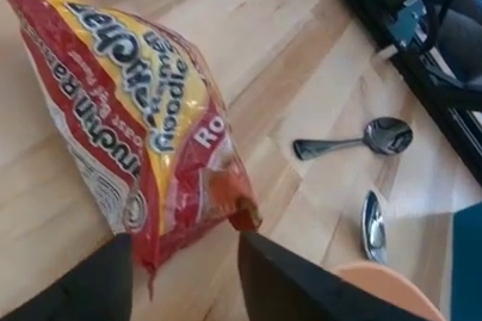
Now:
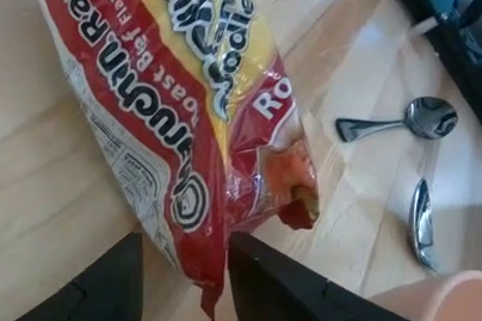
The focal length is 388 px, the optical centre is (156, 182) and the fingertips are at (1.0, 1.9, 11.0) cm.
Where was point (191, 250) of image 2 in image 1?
[136, 244]
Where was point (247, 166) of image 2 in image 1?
[191, 184]
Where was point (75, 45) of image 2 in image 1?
[58, 98]
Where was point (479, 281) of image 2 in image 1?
[371, 270]
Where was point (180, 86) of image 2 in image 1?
[130, 128]
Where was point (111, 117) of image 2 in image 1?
[85, 150]
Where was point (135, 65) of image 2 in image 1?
[99, 113]
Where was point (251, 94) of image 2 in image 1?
[191, 130]
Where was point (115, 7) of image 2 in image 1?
[85, 73]
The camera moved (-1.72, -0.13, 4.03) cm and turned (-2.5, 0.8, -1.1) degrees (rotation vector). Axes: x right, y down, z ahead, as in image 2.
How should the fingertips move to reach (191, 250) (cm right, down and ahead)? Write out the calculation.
Match in image 1: (136, 244)
Lens distortion: small
Without the rotation = (136, 244) rotated by (2.5, -0.8, 1.1) degrees = (130, 226)
Parallax in x = 130 − 191 = -61 px
Pixels from centre = 130 − 156 = -26 px
Depth = (focal length × move right − pixels from centre × move ahead) / parallax = (388 × (-1.72) − (-26) × 4.03) / (-61) = (-667.36 − (-104.78)) / (-61) = -562.58 / (-61) = 9.2 cm
Right of the camera = (x − centre x) × depth / focal length = (191 − 156) × 9.2 / 388 = 0.8 cm
Down from the camera = (y − centre y) × depth / focal length = (250 − 182) × 9.2 / 388 = 1.6 cm
Offset = (right, down, depth) − fingertips = (0.8, 1.6, 9.2) − (1.0, 1.9, 11.0) = (-0.2, -0.3, -1.8) cm
If I closed now, would that point be between the fingertips? yes
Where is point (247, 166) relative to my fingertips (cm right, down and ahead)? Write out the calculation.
Match in image 1: (191, 184)
Lens distortion: small
Without the rotation = (191, 184) rotated by (2.5, -0.8, 1.1) degrees = (186, 168)
Parallax in x = 186 − 247 = -61 px
Pixels from centre = 186 − 156 = 30 px
Depth = (focal length × move right − pixels from centre × move ahead) / parallax = (388 × (-1.72) − 30 × 4.03) / (-61) = (-667.36 − 120.9) / (-61) = -788.26 / (-61) = 12.9 cm
Right of the camera = (x − centre x) × depth / focal length = (247 − 156) × 12.9 / 388 = 3.0 cm
Down from the camera = (y − centre y) × depth / focal length = (166 − 182) × 12.9 / 388 = -0.5 cm
Offset = (right, down, depth) − fingertips = (3.0, -0.5, 12.9) − (1.0, 1.9, 11.0) = (2.0, -2.4, 1.9) cm
If I closed now, would that point be between the fingertips? no
